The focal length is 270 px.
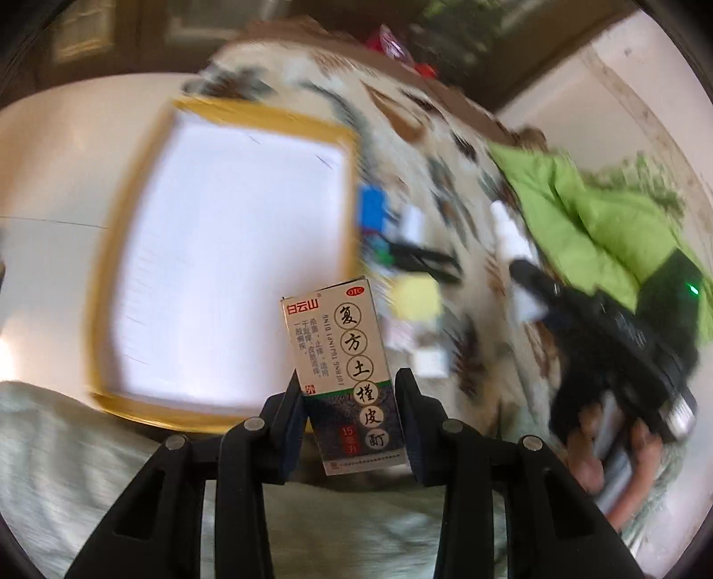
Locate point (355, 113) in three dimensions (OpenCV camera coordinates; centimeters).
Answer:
(0.3, -27.3, 33.4)

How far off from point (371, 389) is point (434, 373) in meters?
0.20

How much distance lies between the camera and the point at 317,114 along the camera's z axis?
1.010 ft

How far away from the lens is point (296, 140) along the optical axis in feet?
0.93

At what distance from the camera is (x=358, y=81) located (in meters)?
0.37

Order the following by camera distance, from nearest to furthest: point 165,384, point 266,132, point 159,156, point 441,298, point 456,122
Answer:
point 165,384 < point 159,156 < point 266,132 < point 441,298 < point 456,122

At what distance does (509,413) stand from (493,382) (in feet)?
0.23

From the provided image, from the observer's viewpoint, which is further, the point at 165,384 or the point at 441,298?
the point at 441,298

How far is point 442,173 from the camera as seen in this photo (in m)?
0.39

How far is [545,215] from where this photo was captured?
17.96 inches

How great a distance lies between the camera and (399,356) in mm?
291

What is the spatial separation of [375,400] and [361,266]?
19.6 centimetres

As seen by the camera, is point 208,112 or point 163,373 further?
point 208,112

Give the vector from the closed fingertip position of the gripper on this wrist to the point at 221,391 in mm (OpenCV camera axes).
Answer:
(-113, 43, 75)

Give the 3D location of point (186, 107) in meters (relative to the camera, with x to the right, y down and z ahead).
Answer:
(-0.185, -0.213, 0.204)

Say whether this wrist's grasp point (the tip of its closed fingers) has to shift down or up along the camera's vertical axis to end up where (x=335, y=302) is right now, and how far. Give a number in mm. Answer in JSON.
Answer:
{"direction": "up", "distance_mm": 34}

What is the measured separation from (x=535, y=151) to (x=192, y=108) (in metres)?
0.66

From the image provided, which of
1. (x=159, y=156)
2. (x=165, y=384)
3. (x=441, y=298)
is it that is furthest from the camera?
(x=441, y=298)

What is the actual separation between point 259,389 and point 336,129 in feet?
0.94

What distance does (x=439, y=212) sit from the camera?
1.196ft

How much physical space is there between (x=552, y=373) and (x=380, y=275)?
44.2 centimetres

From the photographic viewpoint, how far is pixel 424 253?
0.30 m

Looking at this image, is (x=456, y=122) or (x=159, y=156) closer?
(x=159, y=156)

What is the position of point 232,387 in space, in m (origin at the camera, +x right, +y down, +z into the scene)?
(-0.104, 0.075, 0.211)

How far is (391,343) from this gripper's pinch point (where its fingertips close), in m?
0.15

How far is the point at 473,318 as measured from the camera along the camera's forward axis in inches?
13.97

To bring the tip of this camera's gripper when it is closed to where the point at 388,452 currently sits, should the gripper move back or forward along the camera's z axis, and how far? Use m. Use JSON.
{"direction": "back", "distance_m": 0.034}
